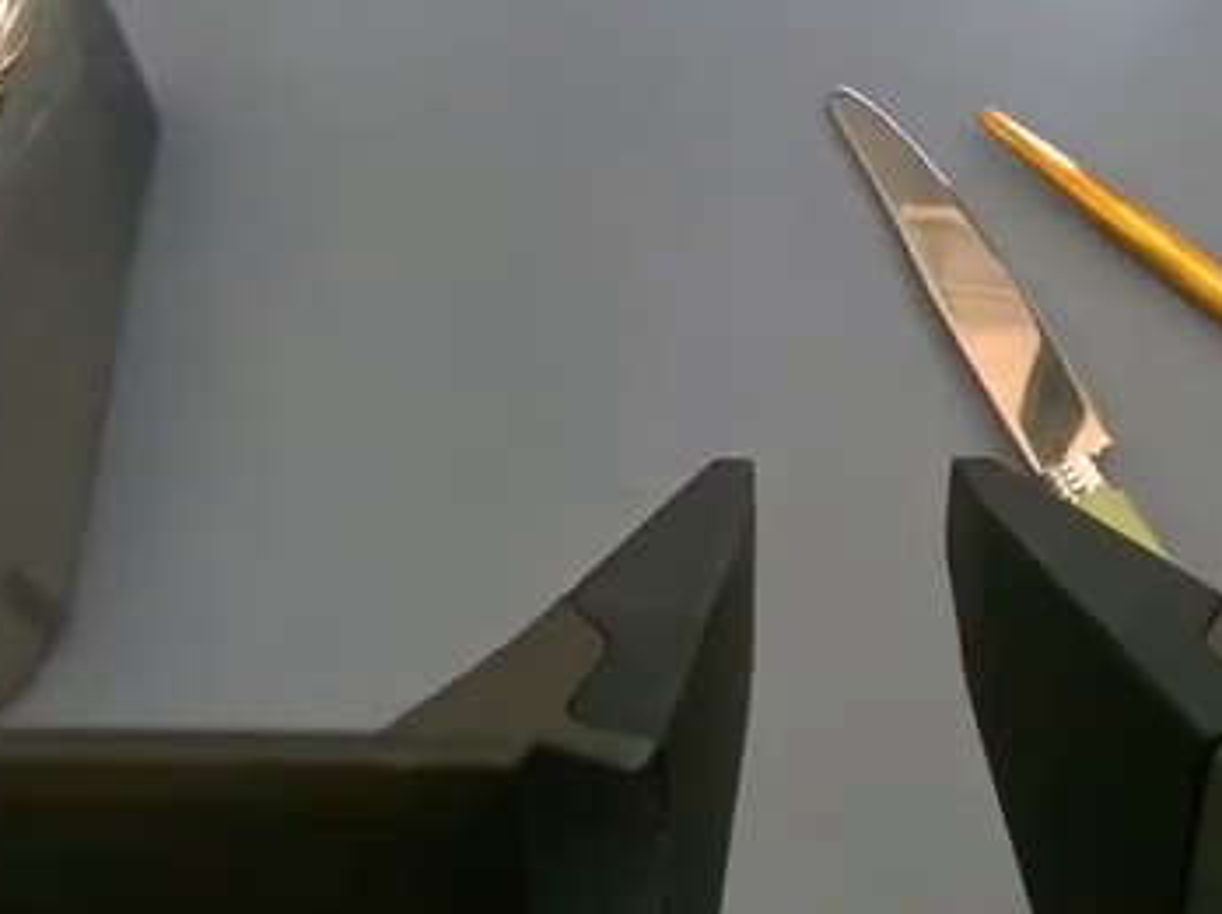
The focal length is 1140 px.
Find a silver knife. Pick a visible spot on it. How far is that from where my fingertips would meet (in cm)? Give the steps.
Where the fingertips would meet: at (847, 503), depth ≈ 11.0 cm
Silver knife: at (1055, 421), depth ≈ 22.5 cm
Ahead = object depth - fingertip depth = 22.5 - 11.0 = 11.5 cm
Right of the fingertips ≈ 5.2 cm
Down from the fingertips ≈ 0.4 cm
Distance = √(ahead² + right² + down²) = √(11.5² + 5.2² + 0.4²) = 12.6 cm
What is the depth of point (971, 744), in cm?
19.2
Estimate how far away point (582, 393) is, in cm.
23.8
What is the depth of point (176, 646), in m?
0.210
